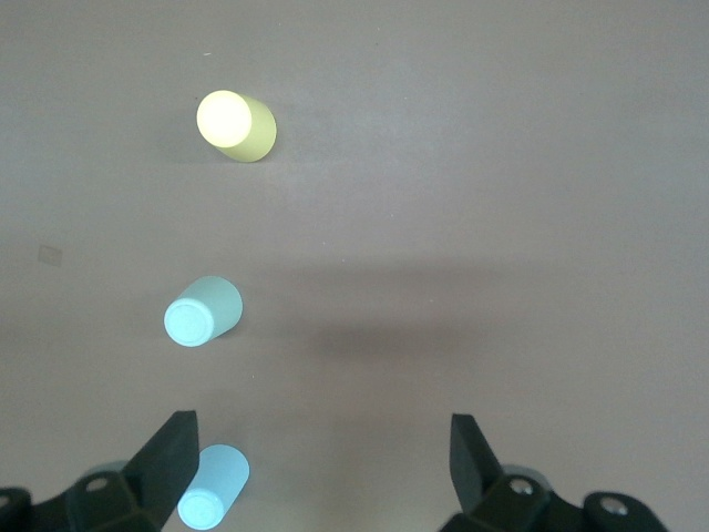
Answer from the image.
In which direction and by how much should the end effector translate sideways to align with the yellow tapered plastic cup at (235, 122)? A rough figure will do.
Taken left-right from the claw, the yellow tapered plastic cup at (235, 122) is located 110 millimeters to the left.

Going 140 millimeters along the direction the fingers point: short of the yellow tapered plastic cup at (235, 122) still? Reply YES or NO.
YES

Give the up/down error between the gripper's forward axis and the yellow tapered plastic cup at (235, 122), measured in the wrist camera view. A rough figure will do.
The vertical component of the yellow tapered plastic cup at (235, 122)'s offset from the gripper axis, in the wrist image, is 175 millimeters up.

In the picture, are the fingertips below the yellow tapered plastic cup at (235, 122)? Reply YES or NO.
YES.

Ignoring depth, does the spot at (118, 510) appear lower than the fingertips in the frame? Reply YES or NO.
YES.

